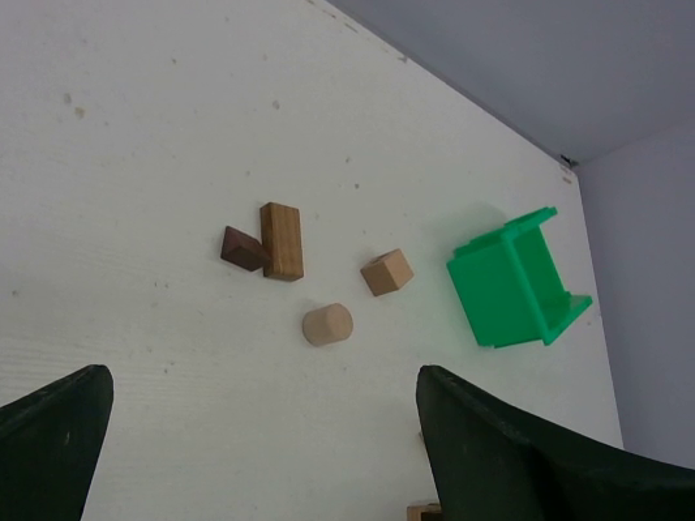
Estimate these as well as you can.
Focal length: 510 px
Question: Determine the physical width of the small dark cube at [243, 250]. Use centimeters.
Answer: 2.4 cm

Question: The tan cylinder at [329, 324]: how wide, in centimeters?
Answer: 2.7 cm

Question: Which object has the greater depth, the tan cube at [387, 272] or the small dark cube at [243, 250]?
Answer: The tan cube

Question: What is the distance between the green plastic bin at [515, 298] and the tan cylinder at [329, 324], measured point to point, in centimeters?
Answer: 23.3 cm

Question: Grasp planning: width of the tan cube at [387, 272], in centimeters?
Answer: 4.0 cm

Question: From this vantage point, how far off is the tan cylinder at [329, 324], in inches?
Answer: 15.4 in

